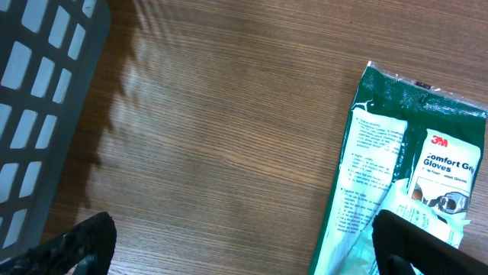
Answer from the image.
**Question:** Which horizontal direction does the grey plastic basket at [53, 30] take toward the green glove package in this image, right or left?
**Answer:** right

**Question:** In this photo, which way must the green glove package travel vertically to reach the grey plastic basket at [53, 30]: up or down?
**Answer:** up

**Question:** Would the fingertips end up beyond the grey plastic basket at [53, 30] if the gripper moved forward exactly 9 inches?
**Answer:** yes

